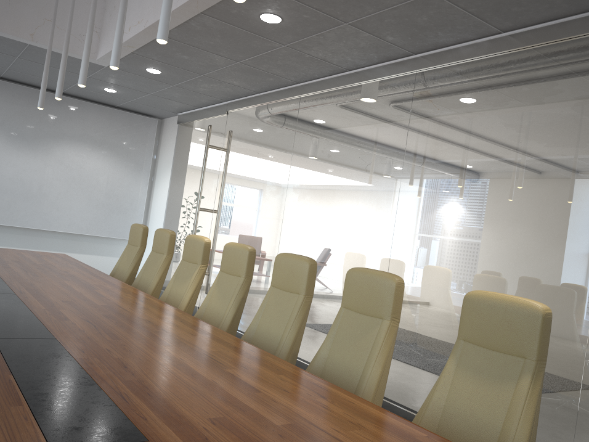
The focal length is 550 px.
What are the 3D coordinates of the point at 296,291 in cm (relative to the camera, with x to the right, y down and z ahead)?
(1, 48, 370)

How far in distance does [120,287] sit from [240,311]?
1088mm

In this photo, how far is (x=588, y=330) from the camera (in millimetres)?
3845

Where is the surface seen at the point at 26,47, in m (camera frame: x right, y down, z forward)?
(-3.59, -2.31, 7.30)

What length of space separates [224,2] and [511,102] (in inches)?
104

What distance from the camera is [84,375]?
6.78ft

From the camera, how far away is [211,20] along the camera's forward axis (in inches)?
212

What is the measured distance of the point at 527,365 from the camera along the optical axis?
2374 mm

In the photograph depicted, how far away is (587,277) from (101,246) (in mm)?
9008

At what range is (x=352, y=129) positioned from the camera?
6.22 meters

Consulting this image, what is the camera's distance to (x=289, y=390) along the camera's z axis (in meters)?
2.26

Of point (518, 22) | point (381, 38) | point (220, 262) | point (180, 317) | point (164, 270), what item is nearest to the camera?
point (180, 317)

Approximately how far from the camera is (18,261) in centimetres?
529

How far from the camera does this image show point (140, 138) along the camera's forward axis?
426 inches

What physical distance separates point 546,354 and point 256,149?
598 cm

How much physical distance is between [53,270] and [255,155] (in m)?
3.63

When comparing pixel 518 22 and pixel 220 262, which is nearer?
pixel 518 22

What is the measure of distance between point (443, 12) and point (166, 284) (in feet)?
23.2

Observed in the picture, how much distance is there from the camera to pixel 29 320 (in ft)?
9.34

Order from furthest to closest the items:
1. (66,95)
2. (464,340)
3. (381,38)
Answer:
(66,95)
(381,38)
(464,340)

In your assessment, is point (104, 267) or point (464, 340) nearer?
point (464, 340)

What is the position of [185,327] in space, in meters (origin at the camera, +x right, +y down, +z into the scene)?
(-0.66, 0.64, 3.28)

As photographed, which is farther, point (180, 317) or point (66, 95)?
point (66, 95)
